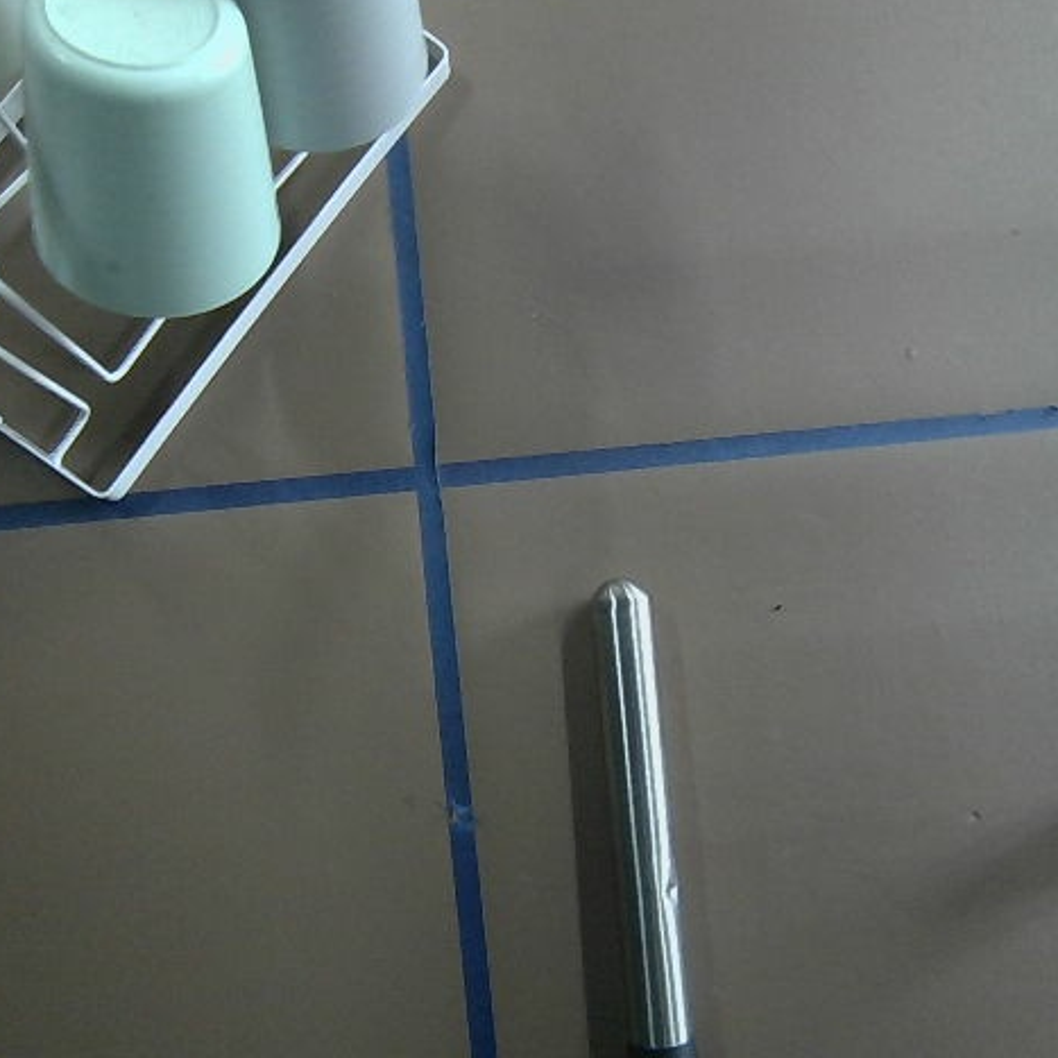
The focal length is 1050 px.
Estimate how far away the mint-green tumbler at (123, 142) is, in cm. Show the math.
Actual size ≈ 6.3 cm
Edge pixels: (31, 148), (264, 134)
Apparent size = √((264 − 31)² + (148 − 134)²) = 233 px
Depth = focal length × actual size ÷ apparent size = 1050 × 6.3 ÷ 233 = 28.4 cm
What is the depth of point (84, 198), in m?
0.30
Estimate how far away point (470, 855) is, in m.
0.41
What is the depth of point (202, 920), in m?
0.40
